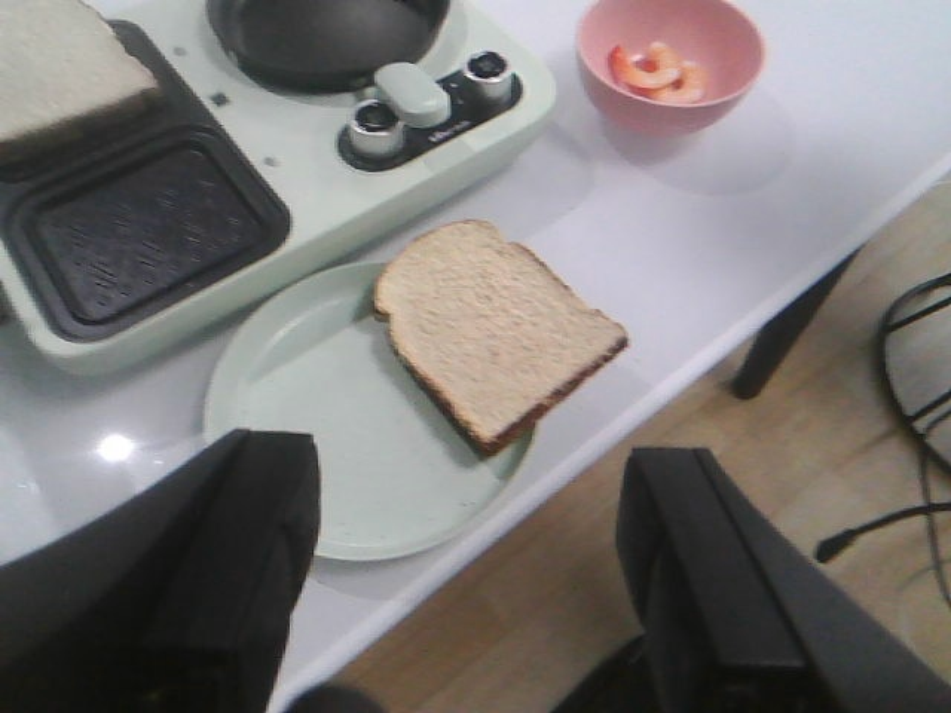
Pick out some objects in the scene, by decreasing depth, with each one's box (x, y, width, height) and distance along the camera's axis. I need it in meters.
toy shrimp: [609, 42, 73, 49], 0.558 m
pink bowl: [577, 0, 188, 137], 0.555 m
toy shrimp: [643, 61, 64, 43], 0.555 m
black frying pan: [207, 0, 243, 92], 0.500 m
toy stove: [0, 0, 554, 373], 0.427 m
bread slice: [374, 221, 253, 234], 0.420 m
bread slice: [0, 0, 159, 165], 0.411 m
light green plate: [205, 263, 327, 297], 0.398 m

